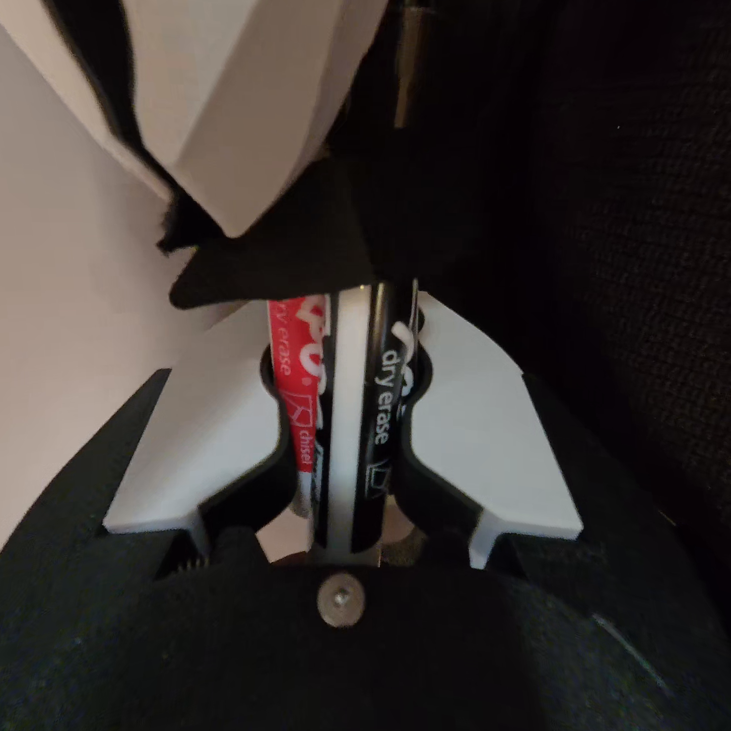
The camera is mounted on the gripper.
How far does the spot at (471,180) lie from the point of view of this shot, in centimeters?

21.8 cm

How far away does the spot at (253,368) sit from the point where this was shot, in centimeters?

9.3 cm

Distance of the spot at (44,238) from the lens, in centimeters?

11.1 cm

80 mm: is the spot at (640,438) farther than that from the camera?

yes

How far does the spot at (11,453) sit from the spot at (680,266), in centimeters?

24.6 cm

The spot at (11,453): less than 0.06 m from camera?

no

